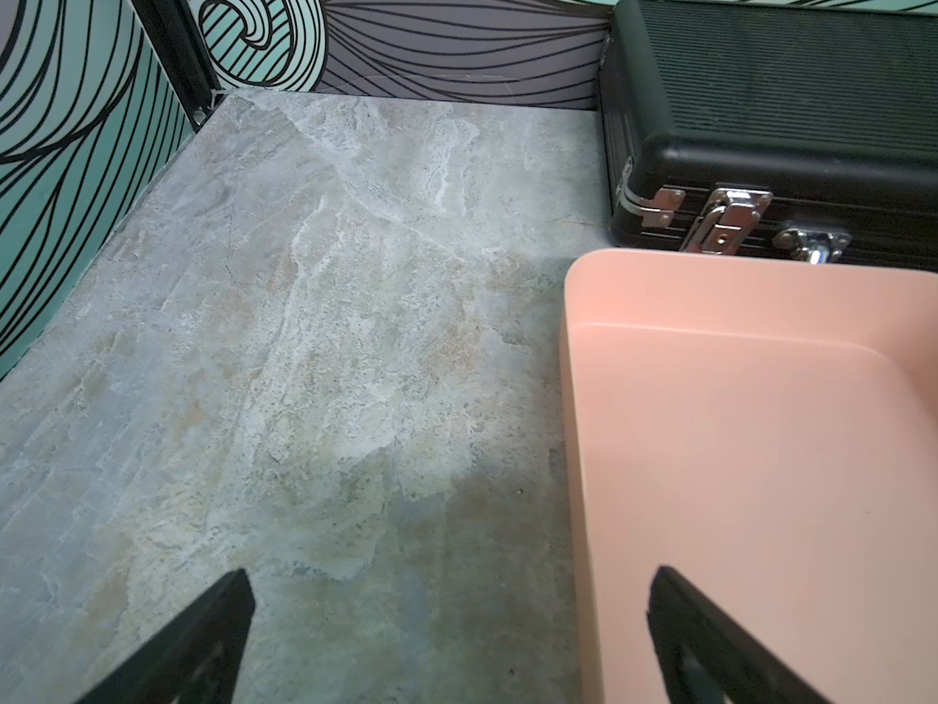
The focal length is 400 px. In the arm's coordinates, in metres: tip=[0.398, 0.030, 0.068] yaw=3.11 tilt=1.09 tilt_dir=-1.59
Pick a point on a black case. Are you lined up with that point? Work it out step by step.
Black case: pixel (861, 113)
Spot straight below the gripper: (450, 609)
Gap right in the picture ~ 0.218 m
Gap up in the picture ~ 0.206 m
Picture right, in the arm's axes = (cos(yaw), sin(yaw)) = (cos(3.11), sin(3.11)) = (-1.000, 0.032)
Picture up, in the arm's axes = (-sin(yaw), cos(yaw)) = (-0.032, -1.000)
Move = gap right * picture right + gap up * picture up = 0.218 * (-1.000, 0.032) + 0.206 * (-0.032, -1.000) = (-0.225, -0.199) m
Goal = tip + move = (0.398, 0.030) + (-0.225, -0.199) = (0.173, -0.169) m
Length of the move = sqrt((-0.225)**2 + (-0.199)**2) = 0.300 m
Lined up (within 0.02 m)? 0.300 >= 0.02, so no
